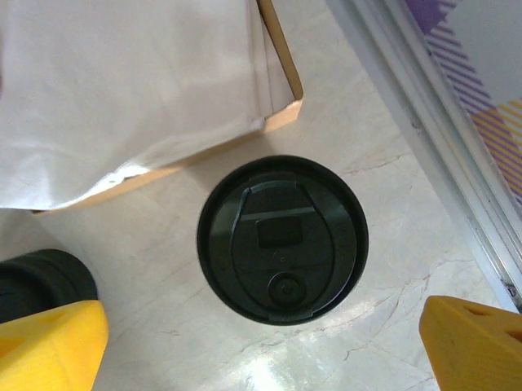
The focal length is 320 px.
Suppose two copies of the napkin box @ (123, 90) slid sideways at the same speed in opposite directions. Which way, right or left, is the one that exits the photo first going?
left

Would the napkin box @ (123, 90) sit on the right once the photo is rotated through 180 degrees?
yes

